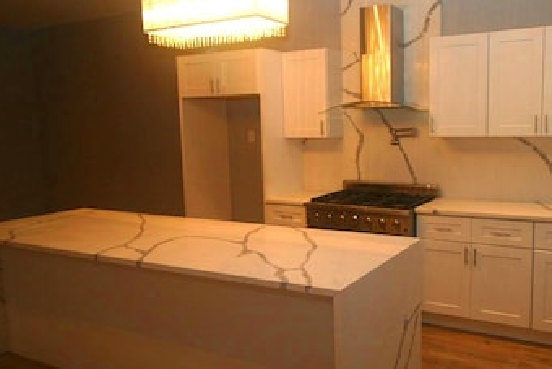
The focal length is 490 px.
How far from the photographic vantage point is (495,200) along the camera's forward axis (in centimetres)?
347

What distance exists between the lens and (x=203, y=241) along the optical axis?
2.54 meters

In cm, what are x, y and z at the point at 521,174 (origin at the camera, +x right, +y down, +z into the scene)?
(180, -7, 338)

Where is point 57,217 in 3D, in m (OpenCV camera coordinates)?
(-1.39, 0.22, 3.53)

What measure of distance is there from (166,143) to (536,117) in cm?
393

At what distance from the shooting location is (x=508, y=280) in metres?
2.99

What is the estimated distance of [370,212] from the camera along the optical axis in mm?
3459

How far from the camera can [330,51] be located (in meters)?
4.10

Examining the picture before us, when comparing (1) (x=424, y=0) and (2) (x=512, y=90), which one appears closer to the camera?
(2) (x=512, y=90)

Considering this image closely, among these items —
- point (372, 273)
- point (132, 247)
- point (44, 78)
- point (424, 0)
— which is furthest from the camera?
point (44, 78)

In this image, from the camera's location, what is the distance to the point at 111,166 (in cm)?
628

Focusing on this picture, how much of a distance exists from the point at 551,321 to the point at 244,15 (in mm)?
2527

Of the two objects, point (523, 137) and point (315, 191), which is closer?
point (523, 137)

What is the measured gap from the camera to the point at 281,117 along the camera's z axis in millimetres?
4317

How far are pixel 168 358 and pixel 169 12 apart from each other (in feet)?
5.62

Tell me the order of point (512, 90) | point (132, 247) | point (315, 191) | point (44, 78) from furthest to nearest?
1. point (44, 78)
2. point (315, 191)
3. point (512, 90)
4. point (132, 247)

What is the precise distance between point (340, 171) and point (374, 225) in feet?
3.18

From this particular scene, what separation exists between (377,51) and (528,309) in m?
2.11

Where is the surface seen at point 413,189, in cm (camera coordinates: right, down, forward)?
(110, 4, 383)

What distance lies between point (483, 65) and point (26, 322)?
11.1 ft

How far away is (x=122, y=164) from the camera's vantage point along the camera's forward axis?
6.16 meters

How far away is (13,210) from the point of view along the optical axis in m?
6.83

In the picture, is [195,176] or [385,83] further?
[195,176]
